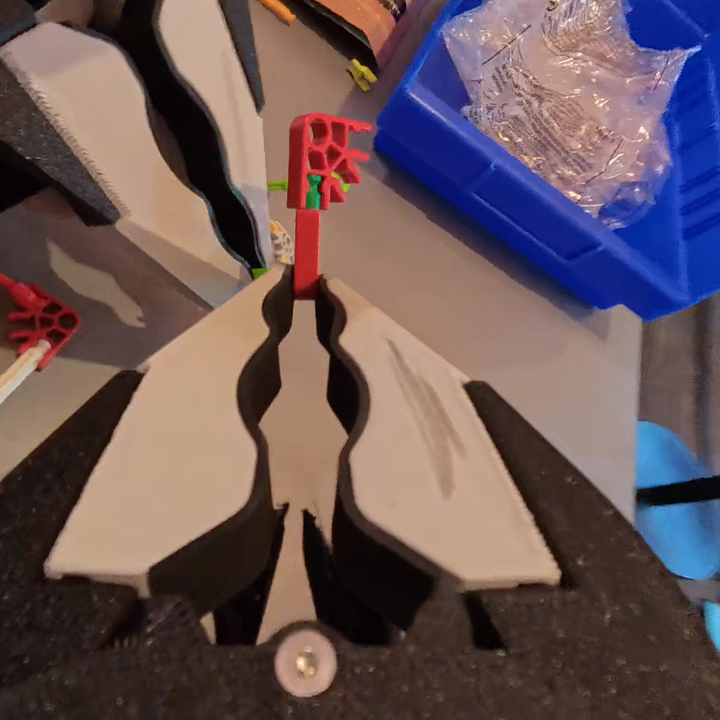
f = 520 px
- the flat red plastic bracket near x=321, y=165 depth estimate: 13.1 centimeters
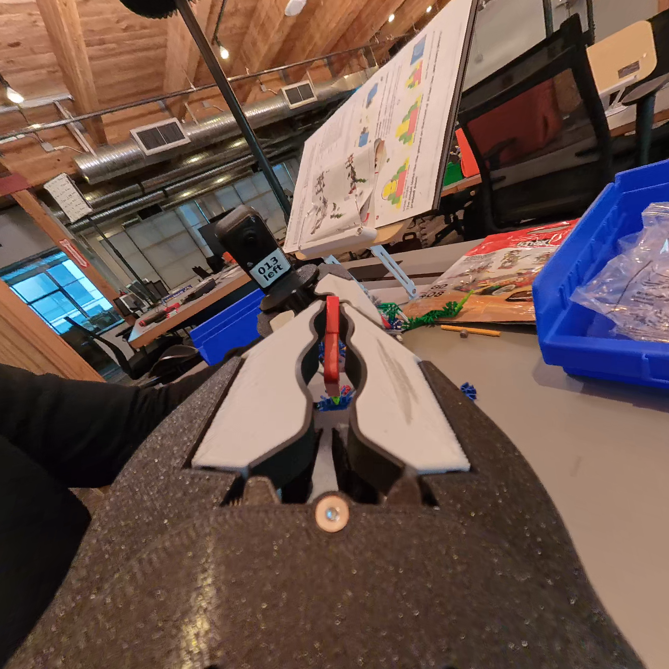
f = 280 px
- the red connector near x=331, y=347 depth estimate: 12.8 centimeters
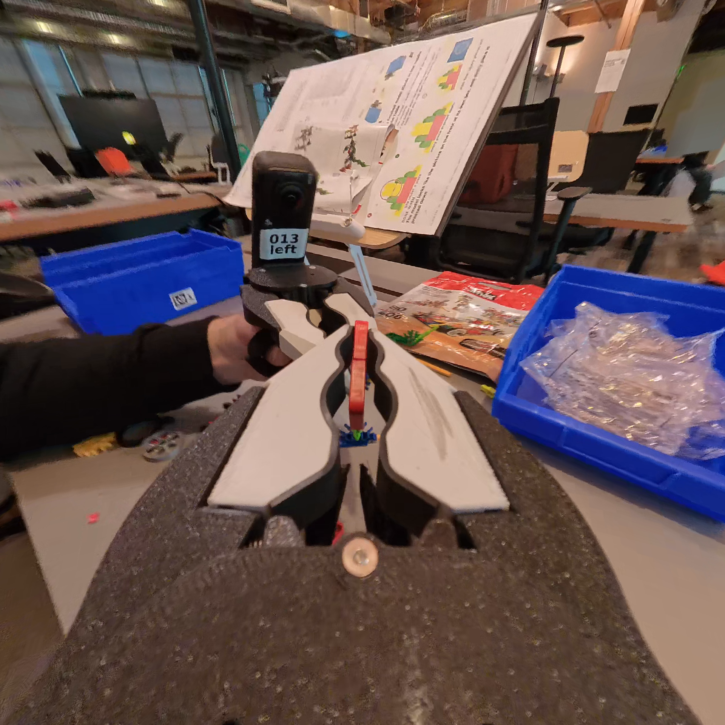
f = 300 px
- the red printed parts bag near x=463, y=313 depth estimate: 53.8 centimeters
